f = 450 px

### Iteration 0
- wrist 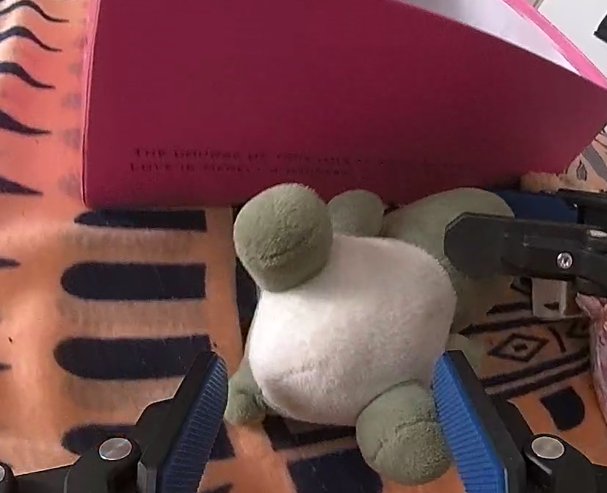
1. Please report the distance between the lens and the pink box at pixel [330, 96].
around 157mm
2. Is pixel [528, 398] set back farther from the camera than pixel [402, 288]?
yep
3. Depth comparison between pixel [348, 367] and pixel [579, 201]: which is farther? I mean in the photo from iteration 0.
pixel [579, 201]

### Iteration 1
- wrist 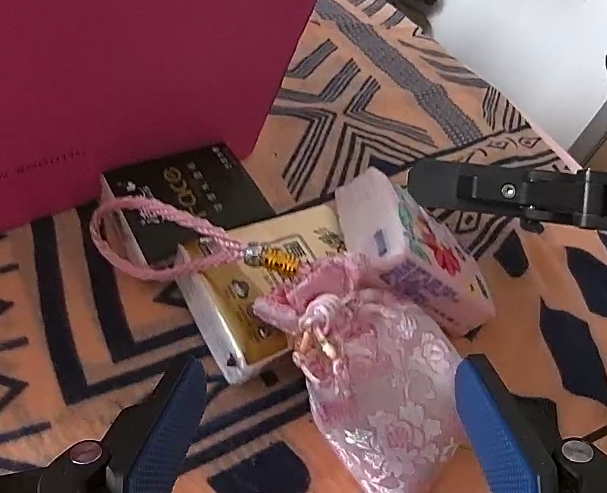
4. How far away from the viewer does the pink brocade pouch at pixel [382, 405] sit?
around 132mm
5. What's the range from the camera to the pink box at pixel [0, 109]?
around 117mm

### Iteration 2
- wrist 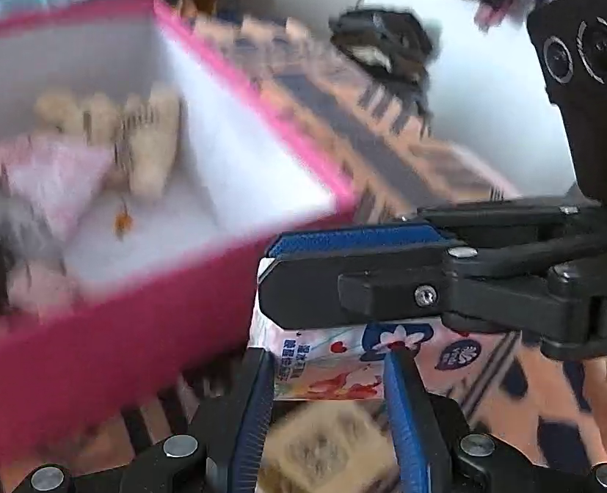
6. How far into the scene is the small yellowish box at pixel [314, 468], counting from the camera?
around 191mm
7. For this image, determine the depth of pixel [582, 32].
around 118mm
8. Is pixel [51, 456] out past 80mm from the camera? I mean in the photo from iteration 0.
yep
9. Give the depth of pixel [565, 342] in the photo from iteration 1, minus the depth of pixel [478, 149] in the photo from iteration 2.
-1323mm
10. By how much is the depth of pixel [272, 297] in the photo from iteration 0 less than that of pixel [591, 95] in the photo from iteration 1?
1031mm
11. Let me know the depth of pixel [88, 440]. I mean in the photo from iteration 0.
around 113mm
